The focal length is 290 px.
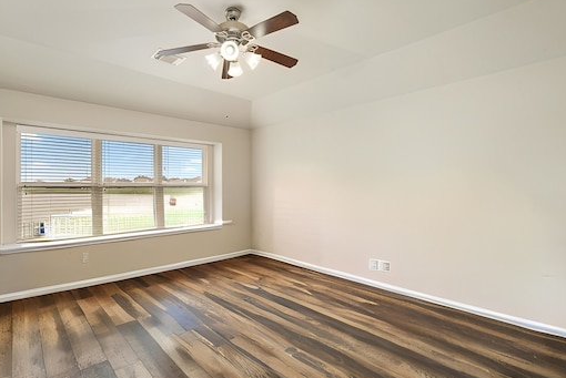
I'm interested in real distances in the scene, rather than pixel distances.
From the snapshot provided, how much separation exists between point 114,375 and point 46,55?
2.94 metres

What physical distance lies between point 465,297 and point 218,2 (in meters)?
3.62

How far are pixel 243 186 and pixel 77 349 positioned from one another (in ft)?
11.8

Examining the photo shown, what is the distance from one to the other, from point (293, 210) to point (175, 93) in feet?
8.21

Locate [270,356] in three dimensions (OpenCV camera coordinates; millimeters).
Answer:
(-106, 1291, 2229)

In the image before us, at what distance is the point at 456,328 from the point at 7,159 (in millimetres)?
5038

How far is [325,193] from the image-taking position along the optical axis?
172 inches

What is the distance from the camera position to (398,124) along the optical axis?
361 cm

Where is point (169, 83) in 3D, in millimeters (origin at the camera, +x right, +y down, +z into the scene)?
(-1453, -1336, 3581)

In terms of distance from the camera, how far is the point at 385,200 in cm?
374

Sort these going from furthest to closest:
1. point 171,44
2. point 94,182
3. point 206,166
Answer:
point 206,166 > point 94,182 > point 171,44

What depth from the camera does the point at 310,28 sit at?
2.53m

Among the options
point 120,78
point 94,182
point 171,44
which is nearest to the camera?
point 171,44

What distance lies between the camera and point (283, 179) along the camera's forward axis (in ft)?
16.3

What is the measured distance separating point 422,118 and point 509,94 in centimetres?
78

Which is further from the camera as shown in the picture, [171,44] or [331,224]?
[331,224]

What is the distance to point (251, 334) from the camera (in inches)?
100

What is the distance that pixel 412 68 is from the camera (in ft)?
10.2

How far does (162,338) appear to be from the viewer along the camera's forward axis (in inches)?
95.4

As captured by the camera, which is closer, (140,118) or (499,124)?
(499,124)

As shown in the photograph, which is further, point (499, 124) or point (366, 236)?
point (366, 236)

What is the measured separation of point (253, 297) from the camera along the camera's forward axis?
11.1 ft

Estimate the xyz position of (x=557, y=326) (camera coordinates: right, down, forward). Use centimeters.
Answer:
(239, 120, 268)
